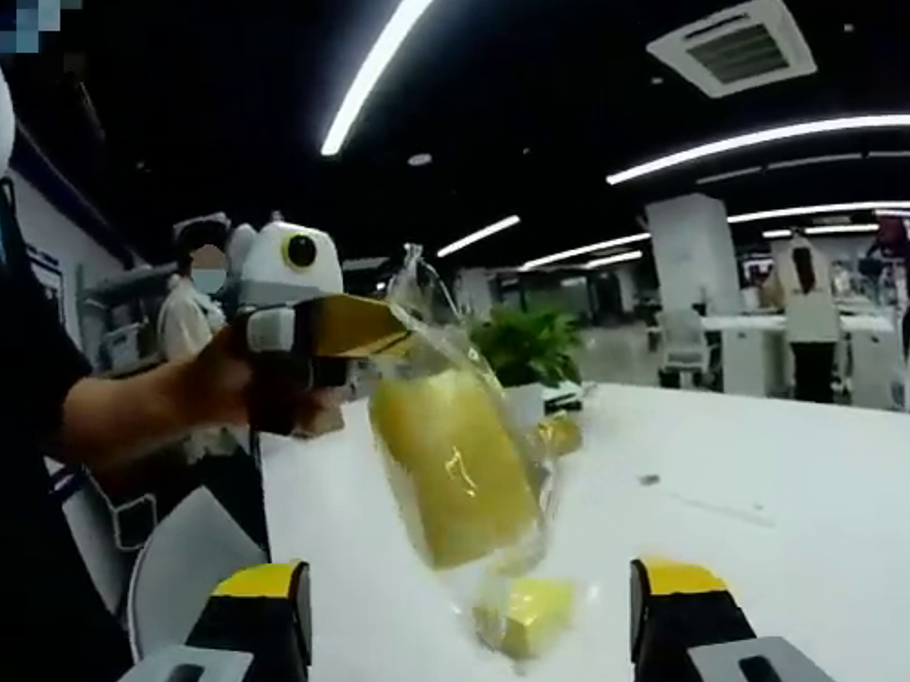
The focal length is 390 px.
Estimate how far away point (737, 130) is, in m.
2.26
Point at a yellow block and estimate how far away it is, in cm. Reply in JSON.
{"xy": [524, 626], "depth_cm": 30.0}
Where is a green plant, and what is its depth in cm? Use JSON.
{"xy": [527, 347], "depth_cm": 89.0}
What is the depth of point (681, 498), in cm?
51.2
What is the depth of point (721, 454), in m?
0.61
